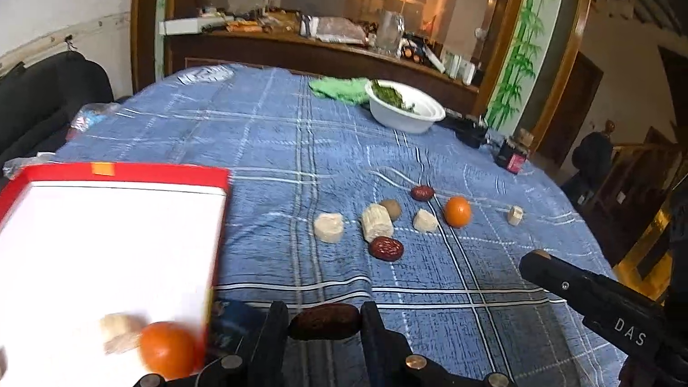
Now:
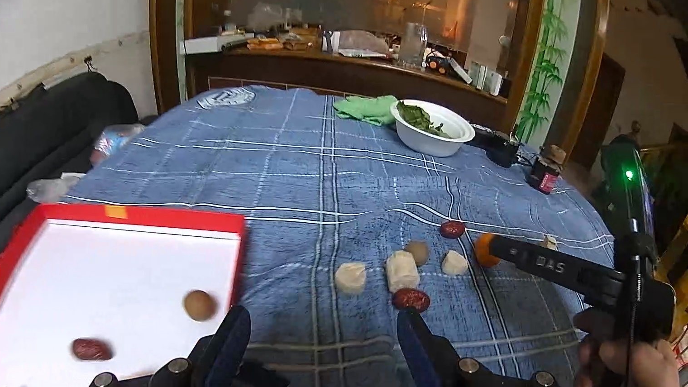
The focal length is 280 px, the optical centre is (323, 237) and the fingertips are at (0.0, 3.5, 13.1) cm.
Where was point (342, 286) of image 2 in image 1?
[321, 234]
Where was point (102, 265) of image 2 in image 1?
[89, 219]
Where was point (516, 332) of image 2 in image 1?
[487, 285]
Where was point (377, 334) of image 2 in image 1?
[356, 275]
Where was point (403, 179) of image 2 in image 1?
[376, 148]
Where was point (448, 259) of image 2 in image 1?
[419, 216]
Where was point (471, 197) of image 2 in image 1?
[440, 168]
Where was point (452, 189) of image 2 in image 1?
[422, 160]
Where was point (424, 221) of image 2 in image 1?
[396, 185]
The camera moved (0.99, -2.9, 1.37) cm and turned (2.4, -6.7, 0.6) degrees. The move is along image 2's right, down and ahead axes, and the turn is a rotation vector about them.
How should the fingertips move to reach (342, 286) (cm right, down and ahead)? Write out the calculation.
Match in image 1: (321, 234)
Lens distortion: small
With the camera's turn undone = (321, 234) rotated by (-2.4, 6.7, -0.6) degrees = (354, 246)
Shift in y = 246 - 286 = -40 px
Pixels from centre = 246 - 237 = 9 px
Depth = (focal length * move down - pixels from centre * move ahead) / shift = (280 * (-2.9) - 9 * 1.37) / (-40) = (-812 - 12.33) / (-40) = -824.33 / (-40) = 20.6 cm
Right of the camera = (x - centre x) * depth / focal length = (342 - 323) * 20.6 / 280 = 1.4 cm
Down from the camera = (y - centre y) * depth / focal length = (286 - 237) * 20.6 / 280 = 3.6 cm
From the fingertips = (right, down, depth) - fingertips = (1.4, 3.6, 20.6) - (0.0, 3.5, 13.1) = (1.4, 0.1, 7.5) cm
Would the fingertips close on that exact spot? no
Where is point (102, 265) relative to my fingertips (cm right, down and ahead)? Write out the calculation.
Match in image 1: (89, 219)
Lens distortion: too large to triangulate
Estimated depth ≈ 17.9 cm
Right of the camera ≈ -18.4 cm
Down from the camera ≈ 2.4 cm
From the fingertips = (right, down, depth) - fingertips = (-18.4, 2.4, 17.9) - (0.0, 3.5, 13.1) = (-18.4, -1.1, 4.8) cm
Would the fingertips close on that exact spot? no
